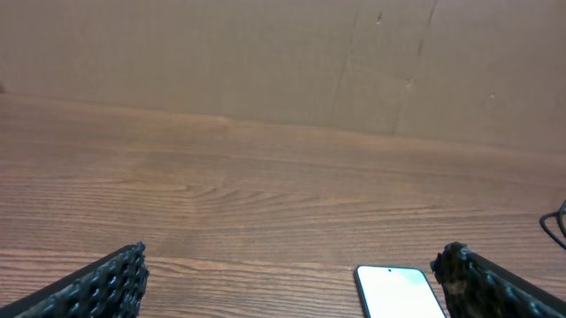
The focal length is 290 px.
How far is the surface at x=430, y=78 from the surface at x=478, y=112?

0.152 meters

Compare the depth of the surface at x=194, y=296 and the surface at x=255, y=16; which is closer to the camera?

The surface at x=194, y=296

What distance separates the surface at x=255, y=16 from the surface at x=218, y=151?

0.261 meters

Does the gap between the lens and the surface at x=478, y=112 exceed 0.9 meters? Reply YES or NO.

NO

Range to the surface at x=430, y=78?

0.599 meters

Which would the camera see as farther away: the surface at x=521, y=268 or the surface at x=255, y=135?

The surface at x=255, y=135

